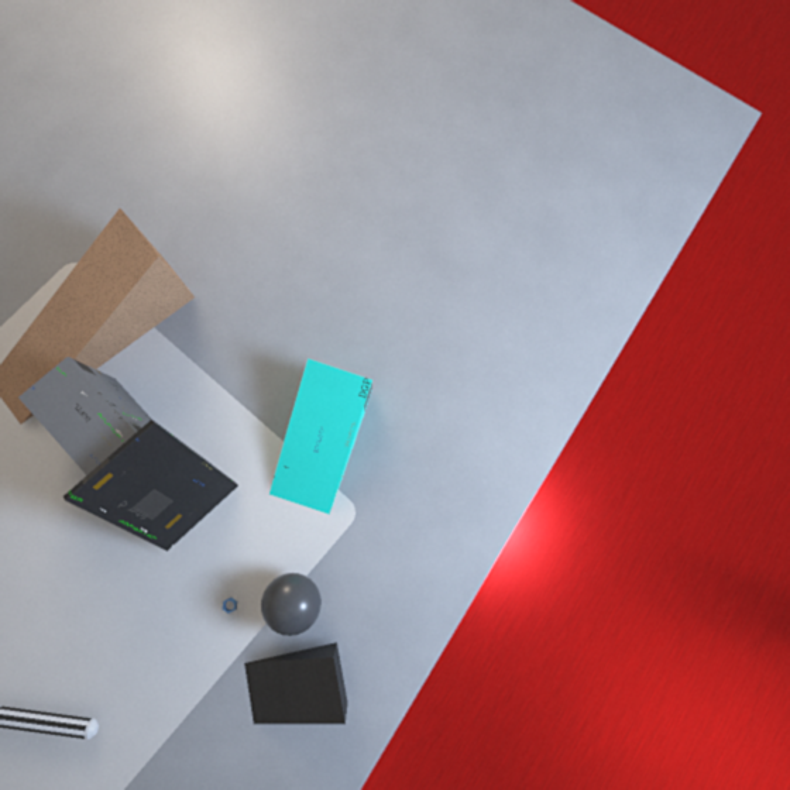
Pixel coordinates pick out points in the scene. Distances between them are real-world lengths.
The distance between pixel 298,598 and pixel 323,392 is 0.145 m.
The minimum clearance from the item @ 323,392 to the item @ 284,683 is 0.093 m.
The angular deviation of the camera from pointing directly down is 10°.
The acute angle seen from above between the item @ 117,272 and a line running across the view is 40°.
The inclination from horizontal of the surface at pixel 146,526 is 58°.
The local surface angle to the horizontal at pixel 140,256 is 27°.
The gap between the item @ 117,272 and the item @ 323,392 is 0.114 m.
